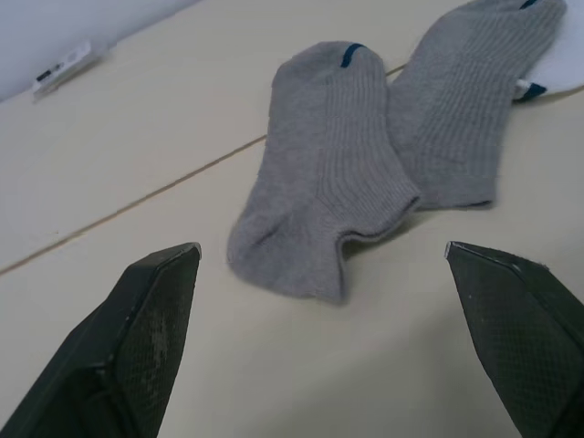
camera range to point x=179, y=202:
10 in
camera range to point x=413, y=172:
7 in
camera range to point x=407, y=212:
6 in
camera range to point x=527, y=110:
7 in
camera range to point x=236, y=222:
8 in
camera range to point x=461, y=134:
7 in
